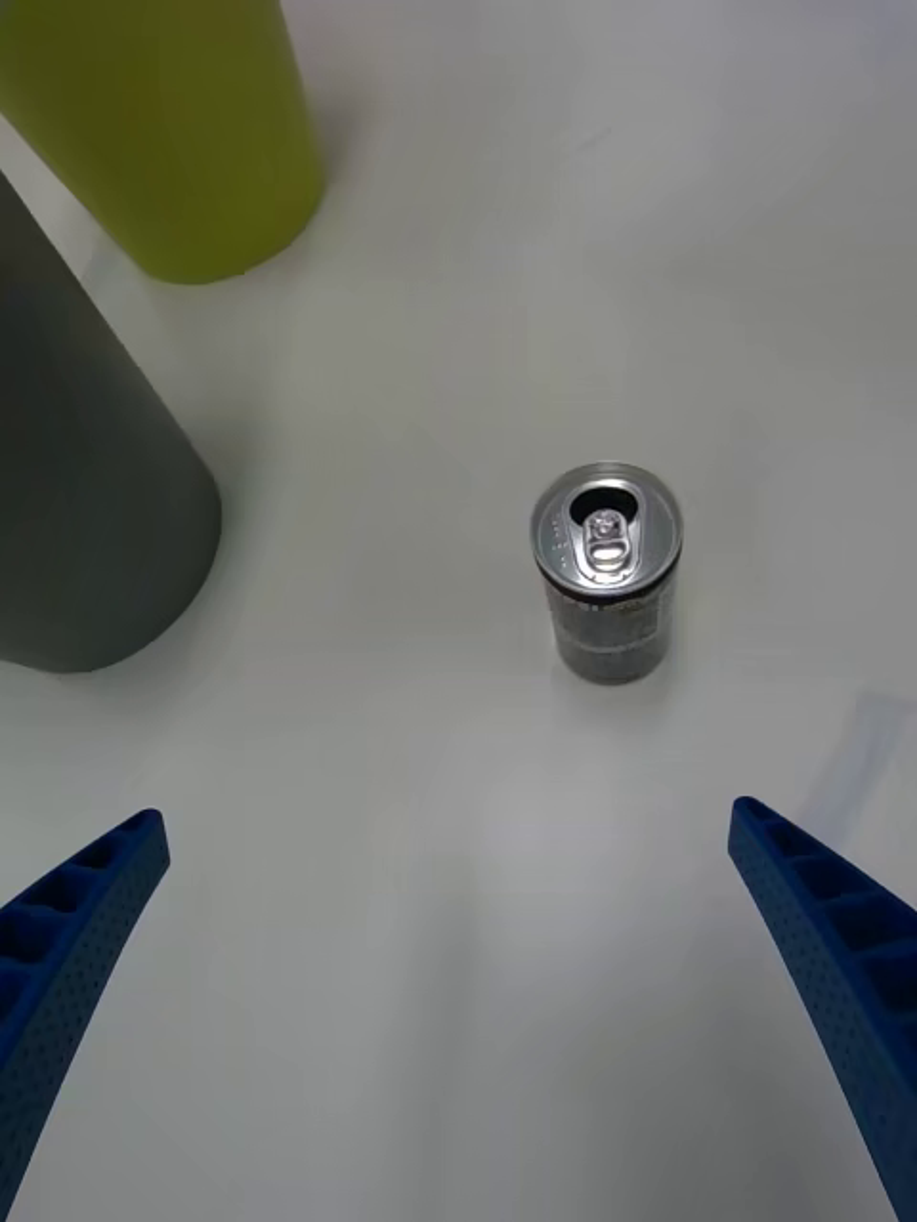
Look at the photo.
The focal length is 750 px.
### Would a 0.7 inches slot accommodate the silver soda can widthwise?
no

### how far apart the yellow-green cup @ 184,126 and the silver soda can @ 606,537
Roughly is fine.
14 inches

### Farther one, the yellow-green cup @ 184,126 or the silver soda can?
the yellow-green cup

